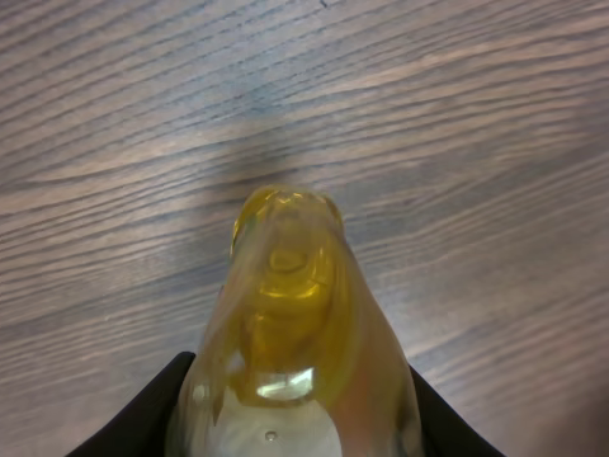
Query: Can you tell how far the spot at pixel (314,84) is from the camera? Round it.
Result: 22 cm.
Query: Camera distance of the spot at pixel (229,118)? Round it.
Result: 22 cm.
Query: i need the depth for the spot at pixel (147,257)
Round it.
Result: 23 cm.
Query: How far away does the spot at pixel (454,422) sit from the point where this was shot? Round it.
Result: 7 cm.
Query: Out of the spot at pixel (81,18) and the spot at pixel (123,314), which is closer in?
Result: The spot at pixel (81,18).
